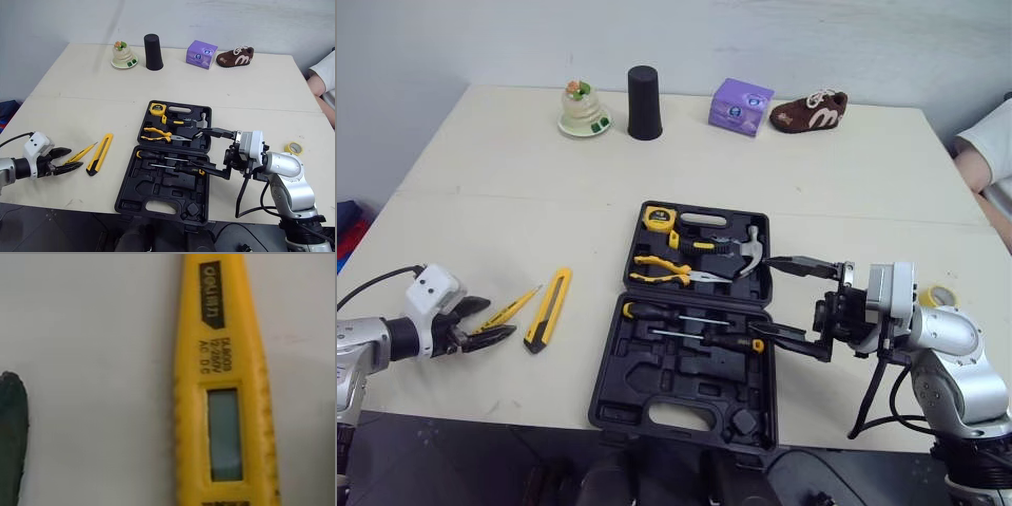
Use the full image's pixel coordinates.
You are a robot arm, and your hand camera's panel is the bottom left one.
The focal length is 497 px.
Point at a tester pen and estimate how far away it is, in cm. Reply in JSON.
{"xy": [222, 433], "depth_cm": 8.9}
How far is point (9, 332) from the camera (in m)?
0.105
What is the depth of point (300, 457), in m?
0.097
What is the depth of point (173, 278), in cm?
11.1
